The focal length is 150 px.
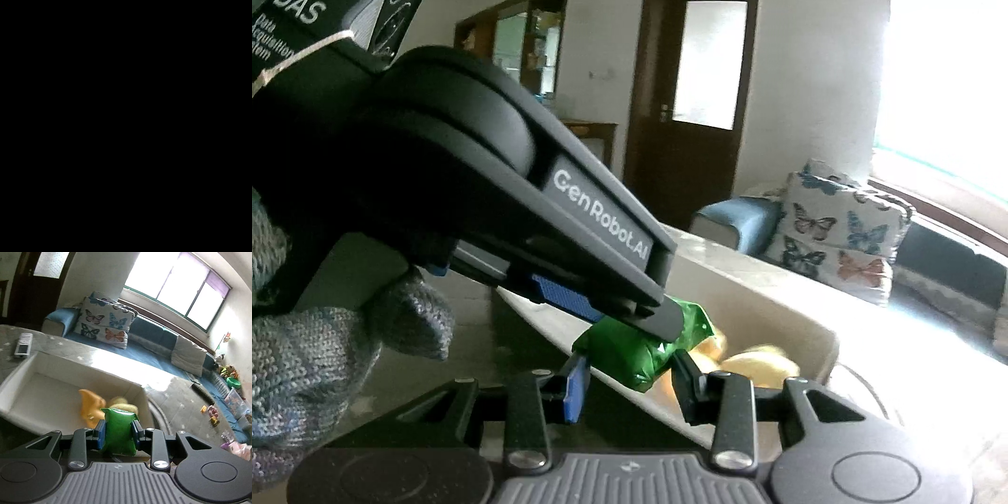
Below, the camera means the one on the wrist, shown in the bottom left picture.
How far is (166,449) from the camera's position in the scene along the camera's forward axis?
0.073 m

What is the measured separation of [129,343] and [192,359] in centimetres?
97.2

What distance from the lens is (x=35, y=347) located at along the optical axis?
41.0 centimetres

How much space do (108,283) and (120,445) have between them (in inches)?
76.63

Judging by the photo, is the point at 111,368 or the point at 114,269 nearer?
the point at 111,368

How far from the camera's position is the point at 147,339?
1.876m

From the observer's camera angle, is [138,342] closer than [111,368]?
No

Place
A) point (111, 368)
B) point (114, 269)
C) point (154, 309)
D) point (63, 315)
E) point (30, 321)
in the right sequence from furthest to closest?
point (154, 309)
point (30, 321)
point (114, 269)
point (63, 315)
point (111, 368)

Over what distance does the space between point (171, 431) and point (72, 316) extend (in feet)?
4.338

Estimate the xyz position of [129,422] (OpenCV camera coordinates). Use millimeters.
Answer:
(3, 45, 142)

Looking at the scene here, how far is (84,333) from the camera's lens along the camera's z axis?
142.5 centimetres

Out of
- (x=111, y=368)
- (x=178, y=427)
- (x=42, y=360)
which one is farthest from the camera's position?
(x=111, y=368)

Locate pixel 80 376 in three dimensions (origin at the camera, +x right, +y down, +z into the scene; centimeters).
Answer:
(-10.9, -0.4, 33.3)

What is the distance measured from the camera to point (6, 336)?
38.3 centimetres

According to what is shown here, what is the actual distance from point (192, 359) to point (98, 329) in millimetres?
1377

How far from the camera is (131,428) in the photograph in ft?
0.453

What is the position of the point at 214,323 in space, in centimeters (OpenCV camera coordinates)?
(188.1, -118.5, 248.4)

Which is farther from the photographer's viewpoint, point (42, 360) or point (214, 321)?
point (214, 321)

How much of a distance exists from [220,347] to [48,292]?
3.016m

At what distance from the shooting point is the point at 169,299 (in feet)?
7.669

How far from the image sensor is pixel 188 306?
241.1 centimetres

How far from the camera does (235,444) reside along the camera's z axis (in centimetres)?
37.7

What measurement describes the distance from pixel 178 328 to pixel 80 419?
233.4 cm
